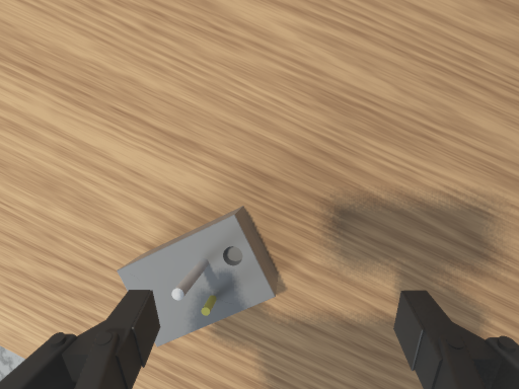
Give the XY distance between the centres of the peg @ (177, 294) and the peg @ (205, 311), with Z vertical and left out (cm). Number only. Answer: 2.6
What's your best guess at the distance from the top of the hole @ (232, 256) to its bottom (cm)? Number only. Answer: 1.0
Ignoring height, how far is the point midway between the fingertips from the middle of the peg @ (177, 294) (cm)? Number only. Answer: 5.4
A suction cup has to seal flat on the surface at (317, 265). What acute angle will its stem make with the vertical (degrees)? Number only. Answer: 0
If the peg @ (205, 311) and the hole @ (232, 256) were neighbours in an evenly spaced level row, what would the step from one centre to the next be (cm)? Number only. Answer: 3.4
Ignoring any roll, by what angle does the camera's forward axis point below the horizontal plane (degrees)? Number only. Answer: 81
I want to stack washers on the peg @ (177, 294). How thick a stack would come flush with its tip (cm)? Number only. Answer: 5.0
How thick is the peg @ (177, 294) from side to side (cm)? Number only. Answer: 0.7
